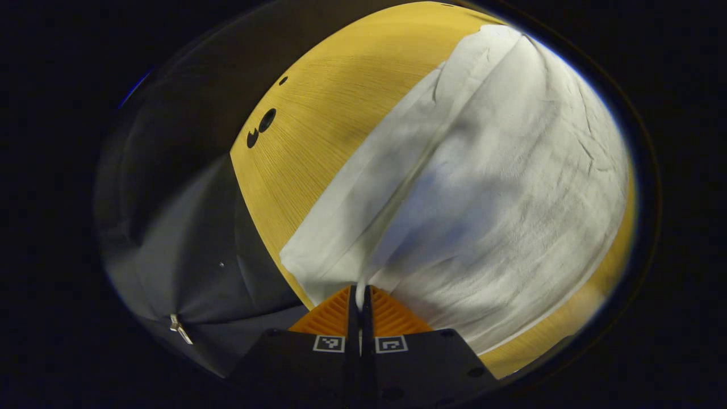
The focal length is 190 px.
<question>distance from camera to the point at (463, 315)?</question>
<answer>9.0 centimeters</answer>
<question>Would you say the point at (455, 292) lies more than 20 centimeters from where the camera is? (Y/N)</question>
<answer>N</answer>
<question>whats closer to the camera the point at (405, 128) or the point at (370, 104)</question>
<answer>the point at (405, 128)</answer>
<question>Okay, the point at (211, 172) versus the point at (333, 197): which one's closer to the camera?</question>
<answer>the point at (333, 197)</answer>
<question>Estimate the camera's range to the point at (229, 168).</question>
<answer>37.5 centimeters</answer>
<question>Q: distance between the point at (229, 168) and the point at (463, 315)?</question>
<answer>55.0 centimeters</answer>
